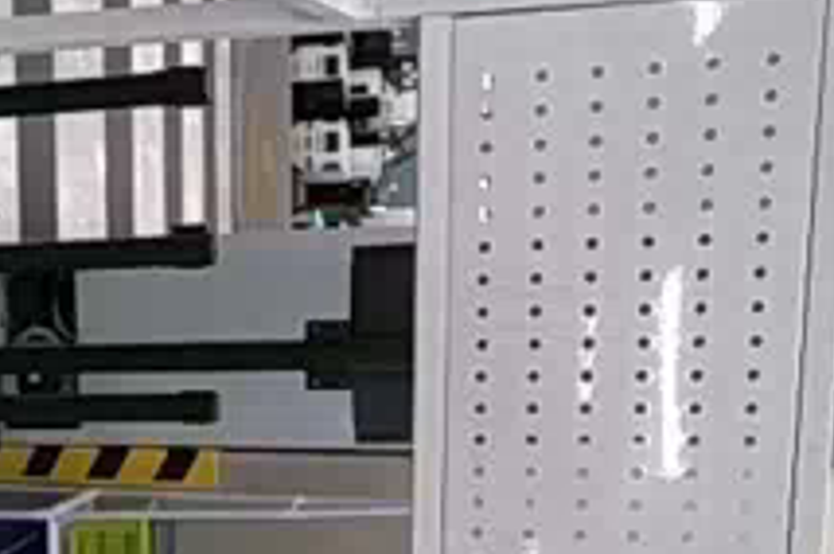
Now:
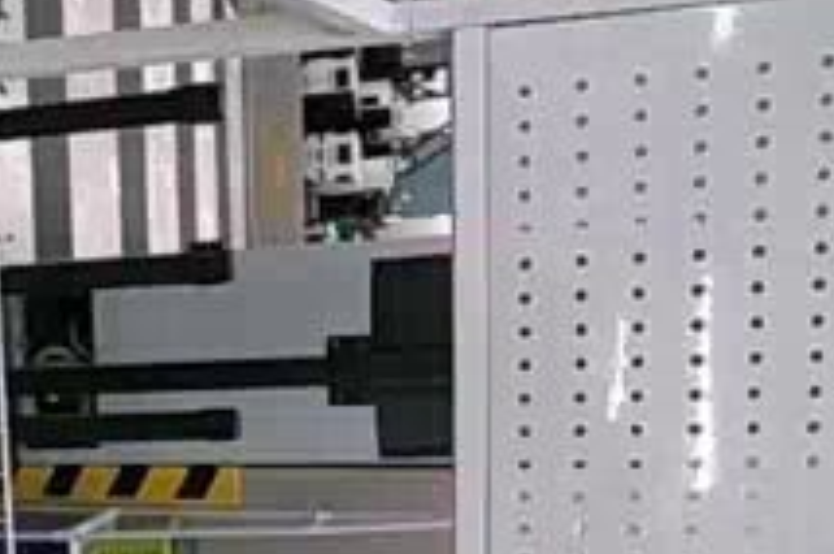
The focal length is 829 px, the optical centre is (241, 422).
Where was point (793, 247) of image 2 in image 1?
[736, 236]
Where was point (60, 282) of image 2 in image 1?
[44, 263]
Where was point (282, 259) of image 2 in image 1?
[265, 244]
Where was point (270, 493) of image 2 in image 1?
[249, 477]
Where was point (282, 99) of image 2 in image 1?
[271, 85]
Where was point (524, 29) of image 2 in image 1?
[489, 19]
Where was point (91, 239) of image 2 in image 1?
[76, 220]
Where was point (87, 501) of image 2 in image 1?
[67, 481]
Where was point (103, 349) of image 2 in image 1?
[86, 330]
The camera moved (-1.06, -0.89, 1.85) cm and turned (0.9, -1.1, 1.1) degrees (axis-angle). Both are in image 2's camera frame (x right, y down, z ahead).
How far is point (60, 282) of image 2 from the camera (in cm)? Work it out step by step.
In image 1: (44, 263)
Lens distortion: small
Corrected for the turn = (44, 263) rotated by (-0.9, 1.1, -1.1) degrees = (58, 281)
Shift in x = 58 - 60 = -2 px, too small to triangulate
Depth ≈ 173.5 cm
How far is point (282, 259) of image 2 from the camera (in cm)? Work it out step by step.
In image 1: (265, 244)
Lens distortion: small
Corrected for the turn = (265, 244) rotated by (-0.9, 1.1, -1.1) degrees = (278, 257)
Shift in x = 278 - 282 = -4 px, too small to triangulate
Depth ≈ 217.6 cm
